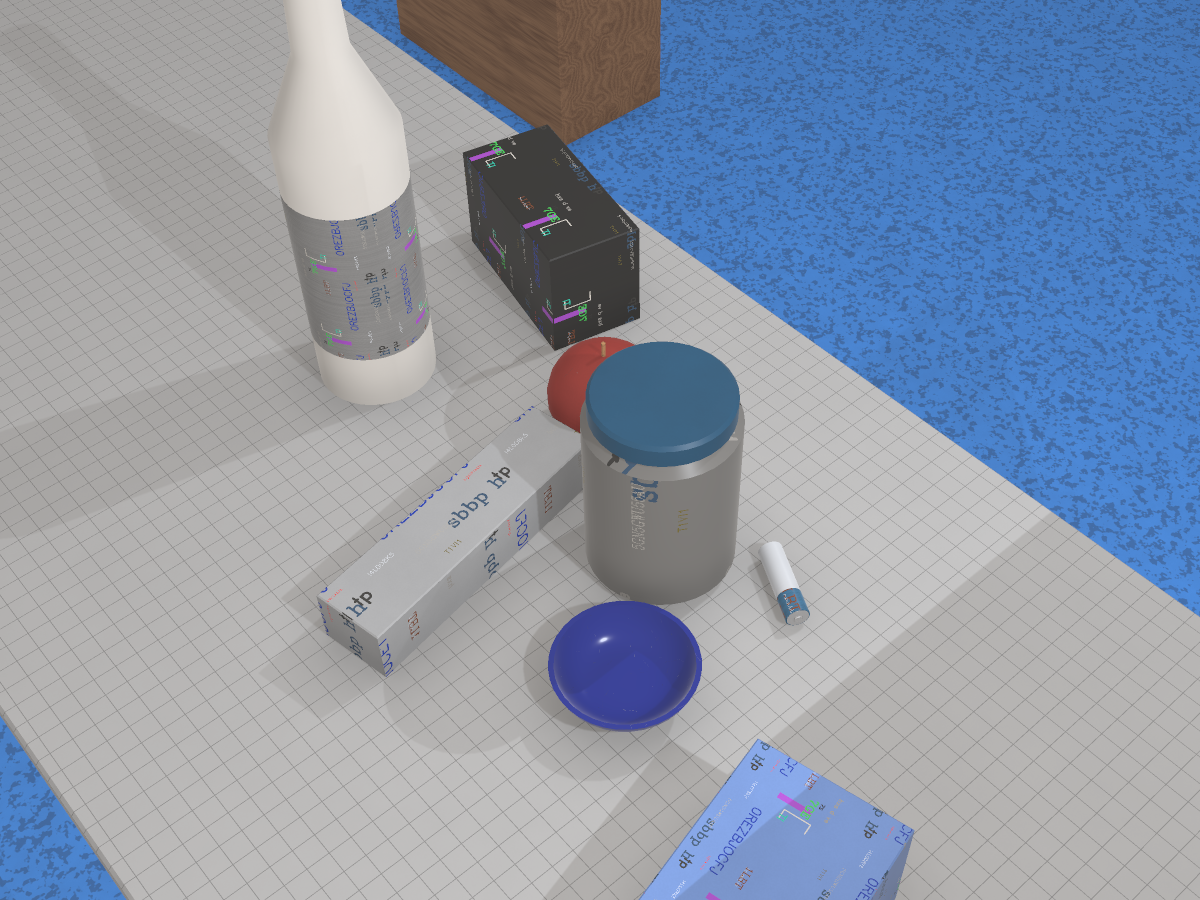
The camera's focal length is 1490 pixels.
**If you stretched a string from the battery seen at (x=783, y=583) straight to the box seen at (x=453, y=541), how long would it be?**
It comes to 0.186 m.

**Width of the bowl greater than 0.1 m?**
No

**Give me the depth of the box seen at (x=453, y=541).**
Close to 0.828 m.

